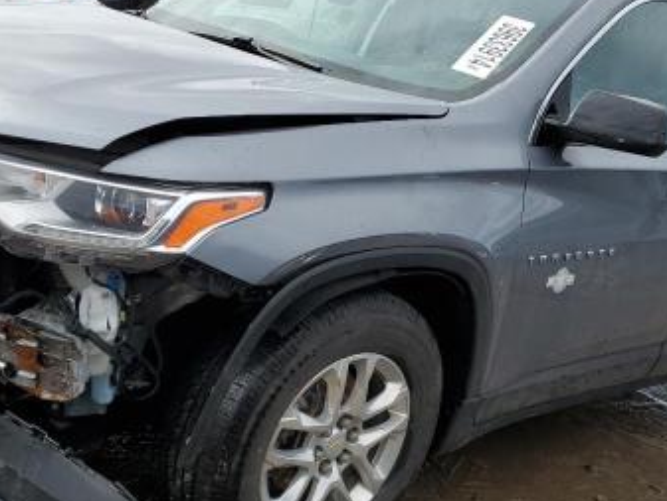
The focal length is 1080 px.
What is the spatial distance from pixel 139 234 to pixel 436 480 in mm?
1937

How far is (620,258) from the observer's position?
138 inches

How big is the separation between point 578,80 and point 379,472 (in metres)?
1.35

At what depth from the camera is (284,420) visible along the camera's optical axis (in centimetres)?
273

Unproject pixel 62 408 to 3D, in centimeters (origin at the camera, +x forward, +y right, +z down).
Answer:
(260, -66, 39)

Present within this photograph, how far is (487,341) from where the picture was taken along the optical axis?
124 inches

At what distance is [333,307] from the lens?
273 cm

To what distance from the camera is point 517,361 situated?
10.9 feet

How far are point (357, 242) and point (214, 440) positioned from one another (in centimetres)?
59

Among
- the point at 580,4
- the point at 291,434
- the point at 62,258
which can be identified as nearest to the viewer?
the point at 62,258

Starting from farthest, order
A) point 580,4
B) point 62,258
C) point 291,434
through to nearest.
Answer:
1. point 580,4
2. point 291,434
3. point 62,258

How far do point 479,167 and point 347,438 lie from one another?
2.73 ft

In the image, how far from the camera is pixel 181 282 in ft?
7.99

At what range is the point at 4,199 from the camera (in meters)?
2.36

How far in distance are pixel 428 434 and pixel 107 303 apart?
113 centimetres

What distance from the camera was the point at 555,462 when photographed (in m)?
4.35

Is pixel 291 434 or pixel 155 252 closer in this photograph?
pixel 155 252

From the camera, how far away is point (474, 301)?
10.00 ft

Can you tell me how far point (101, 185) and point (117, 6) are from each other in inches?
69.5

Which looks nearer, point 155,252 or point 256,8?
point 155,252

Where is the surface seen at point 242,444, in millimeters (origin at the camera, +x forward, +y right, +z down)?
(2594, -222, 472)

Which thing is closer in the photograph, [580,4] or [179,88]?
[179,88]

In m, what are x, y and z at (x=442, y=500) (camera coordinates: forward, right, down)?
(3.76, 0.39, 0.88)
